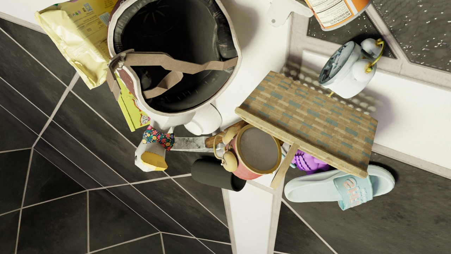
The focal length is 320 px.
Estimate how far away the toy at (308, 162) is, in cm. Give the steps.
Opposite edges: (295, 153), (327, 170)
Actual size across the view: about 8.8 cm
Apparent size = sqrt((327 - 295)^2 + (170 - 153)^2) = 36 px
Depth = focal length * actual size / apparent size = 320 * 8.8 / 36 = 78.2 cm
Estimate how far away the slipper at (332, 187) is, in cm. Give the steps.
Opposite edges: (285, 196), (394, 181)
Actual size across the view: about 25.5 cm
Apparent size = sqrt((394 - 285)^2 + (196 - 181)^2) = 110 px
Depth = focal length * actual size / apparent size = 320 * 25.5 / 110 = 74.2 cm
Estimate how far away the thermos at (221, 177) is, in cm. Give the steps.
Opposite edges: (191, 166), (246, 181)
Actual size across the view: about 18.7 cm
Apparent size = sqrt((246 - 191)^2 + (181 - 166)^2) = 57 px
Depth = focal length * actual size / apparent size = 320 * 18.7 / 57 = 105.0 cm
